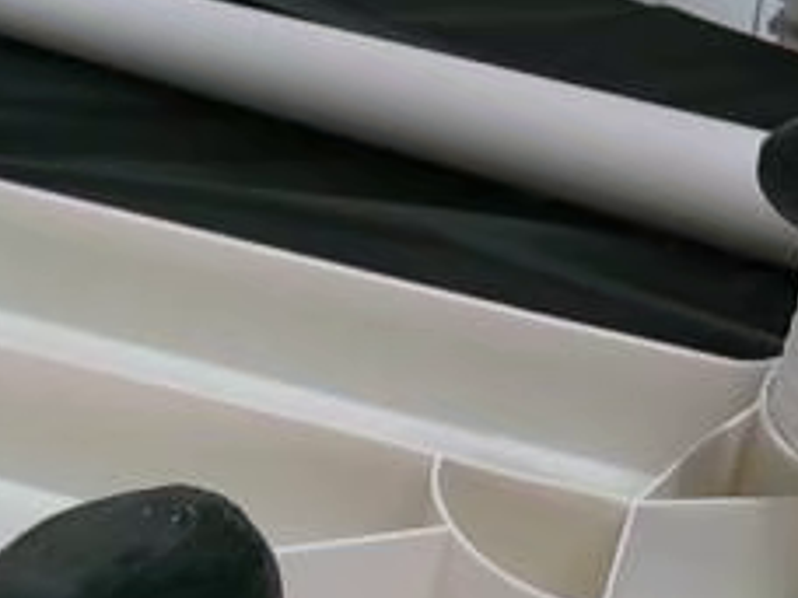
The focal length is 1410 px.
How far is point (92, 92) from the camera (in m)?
0.41
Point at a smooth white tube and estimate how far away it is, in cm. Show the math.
Position in the image: (649, 162)
Edges: (364, 138), (391, 44)
Apparent size = sqrt((391 - 364)^2 + (138 - 44)^2) = 98 px
Physical size ≈ 2.8 cm
Depth = focal length * physical size / apparent size = 1410 * 2.8 / 98 = 40.3 cm
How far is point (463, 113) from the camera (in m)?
0.39
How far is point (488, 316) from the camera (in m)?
0.28
